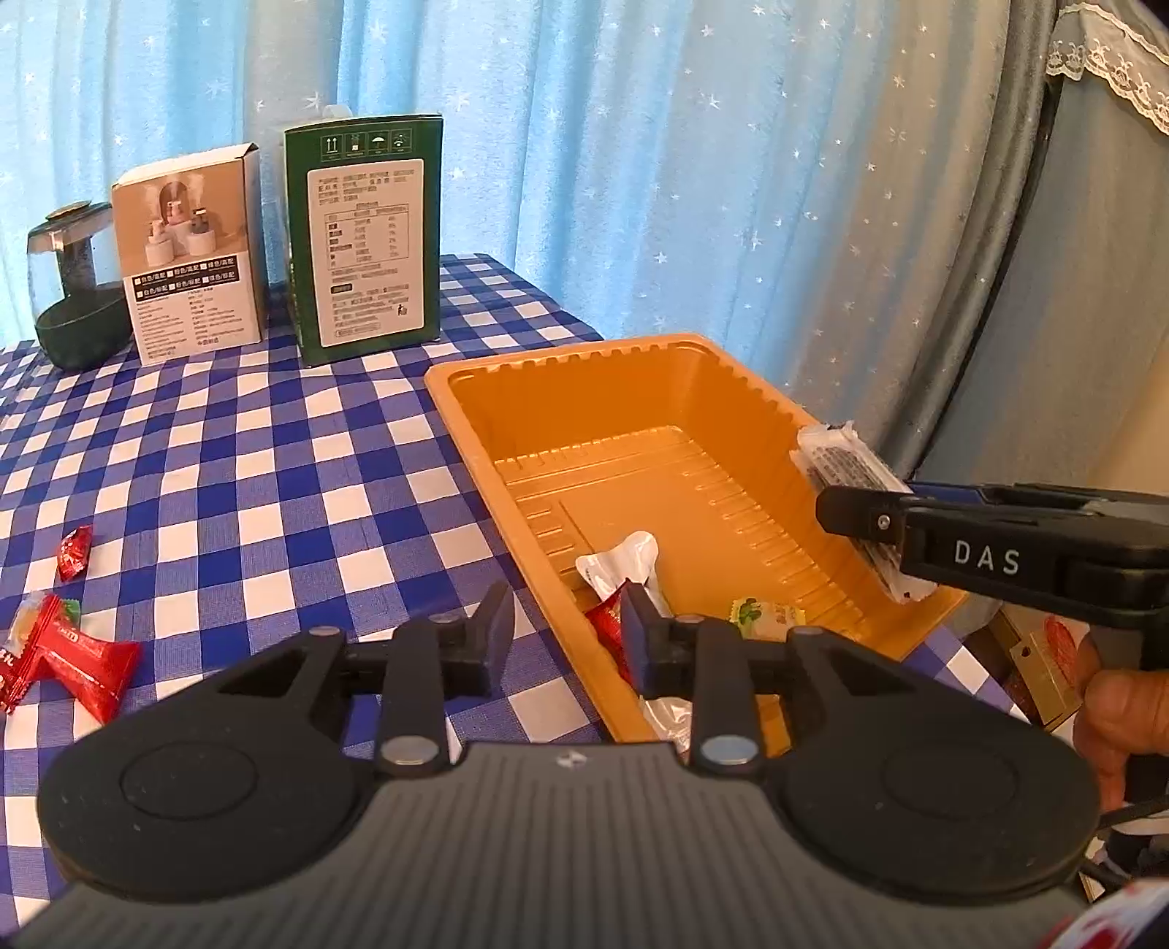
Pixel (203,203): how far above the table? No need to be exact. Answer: 0.14 metres
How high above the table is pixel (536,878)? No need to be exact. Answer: 0.17 metres
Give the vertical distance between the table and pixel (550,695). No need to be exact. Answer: 0.00 metres
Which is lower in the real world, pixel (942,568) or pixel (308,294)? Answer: pixel (308,294)
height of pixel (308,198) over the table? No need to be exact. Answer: 0.14 metres
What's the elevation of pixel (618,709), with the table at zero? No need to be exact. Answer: 0.06 metres
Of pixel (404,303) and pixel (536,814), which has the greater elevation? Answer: pixel (536,814)
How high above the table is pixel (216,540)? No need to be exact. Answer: 0.00 metres
